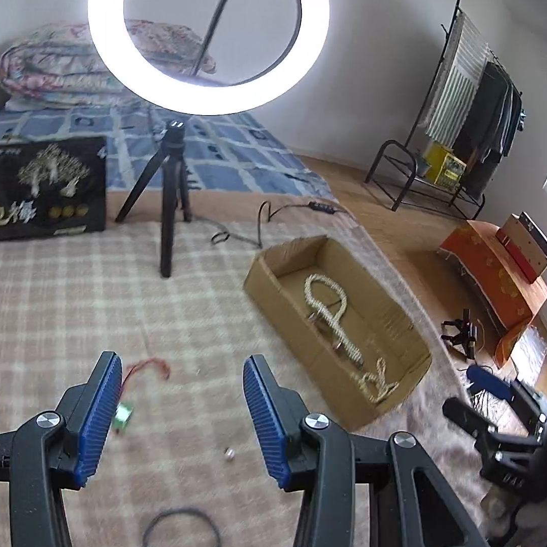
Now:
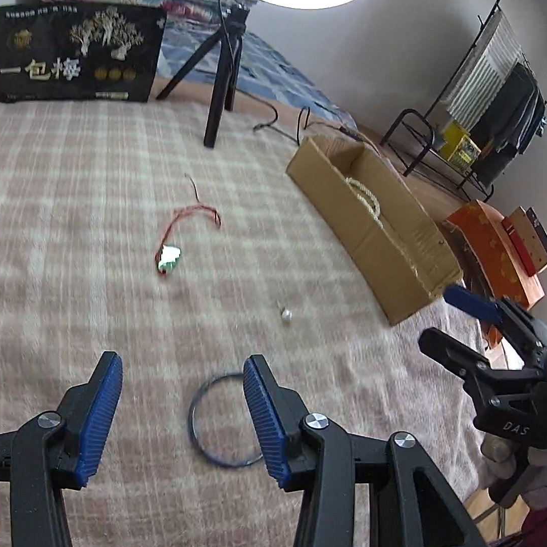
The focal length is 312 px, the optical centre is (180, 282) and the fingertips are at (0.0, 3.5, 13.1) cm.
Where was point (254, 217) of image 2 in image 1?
[205, 356]
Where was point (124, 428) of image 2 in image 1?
out of view
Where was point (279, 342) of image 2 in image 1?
[222, 478]
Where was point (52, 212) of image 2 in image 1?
[24, 378]
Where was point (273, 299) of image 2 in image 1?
[217, 440]
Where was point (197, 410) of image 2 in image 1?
[150, 536]
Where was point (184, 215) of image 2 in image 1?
[136, 370]
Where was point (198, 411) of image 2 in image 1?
[151, 537]
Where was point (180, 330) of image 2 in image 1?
[134, 478]
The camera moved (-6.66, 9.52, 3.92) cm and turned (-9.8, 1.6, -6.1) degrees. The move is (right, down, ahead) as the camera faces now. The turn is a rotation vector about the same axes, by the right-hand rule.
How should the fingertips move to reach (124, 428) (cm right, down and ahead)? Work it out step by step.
Match in image 1: out of view, so can't triangulate
Depth by eye ≈ 18.3 cm
Right of the camera ≈ -3.6 cm
Down from the camera ≈ 9.4 cm
Offset = (right, down, depth) - fingertips = (-3.6, 9.4, 18.3) - (0.0, 3.5, 13.1) = (-3.6, 5.9, 5.2) cm
Would closing now pinch that exact spot? no
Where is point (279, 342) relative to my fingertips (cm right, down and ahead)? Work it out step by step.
Match in image 1: (222, 478)
Lens distortion: significant, but it mostly cancels in the depth
Corrected for the turn = (222, 478) rotated by (9.8, -1.6, 6.1) degrees = (193, 412)
Parallax in x = 193 - 279 = -86 px
Pixels from centre = 193 - 180 = 13 px
Depth = (focal length × move right - pixels from centre × move ahead) / parallax = (312 × (-6.66) - 13 × 3.92) / (-86) = (-2077.92 - 50.96) / (-86) = -2128.88 / (-86) = 24.8 cm
Right of the camera ≈ 8.3 cm
Down from the camera ≈ 5.0 cm
Offset = (right, down, depth) - fingertips = (8.3, 5.0, 24.8) - (0.0, 3.5, 13.1) = (8.3, 1.5, 11.7) cm
Would closing now pinch that exact spot? no
